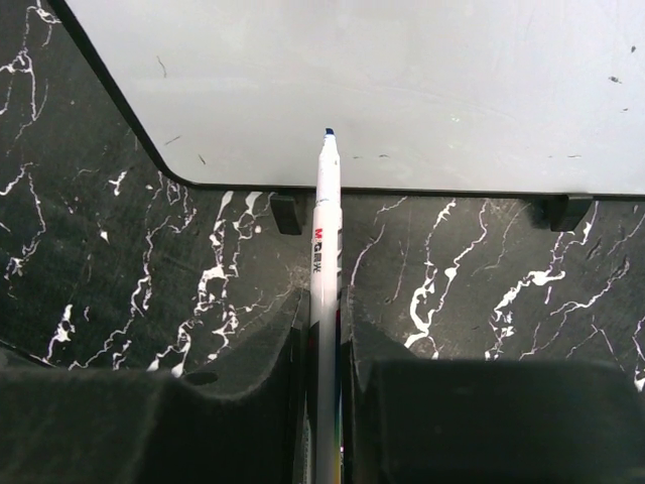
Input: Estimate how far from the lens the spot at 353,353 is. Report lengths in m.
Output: 0.087
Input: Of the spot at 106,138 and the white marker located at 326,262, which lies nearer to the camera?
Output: white marker located at 326,262
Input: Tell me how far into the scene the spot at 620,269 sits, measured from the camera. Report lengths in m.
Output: 0.259
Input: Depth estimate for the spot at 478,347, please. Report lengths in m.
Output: 0.273
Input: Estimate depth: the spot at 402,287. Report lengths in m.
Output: 0.272
